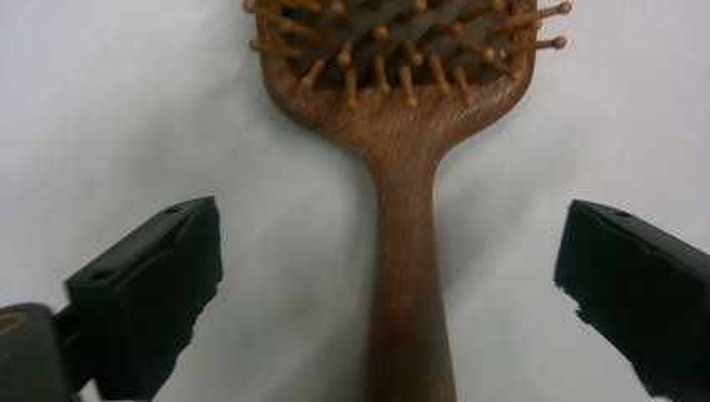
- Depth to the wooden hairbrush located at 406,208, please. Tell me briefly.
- About 10.0 cm from the camera.
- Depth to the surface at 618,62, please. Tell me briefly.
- About 12.3 cm from the camera.
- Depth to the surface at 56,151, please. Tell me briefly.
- About 11.9 cm from the camera.
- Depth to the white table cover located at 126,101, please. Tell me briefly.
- About 11.8 cm from the camera.
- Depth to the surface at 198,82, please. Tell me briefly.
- About 11.9 cm from the camera.
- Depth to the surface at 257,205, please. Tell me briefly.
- About 12.2 cm from the camera.
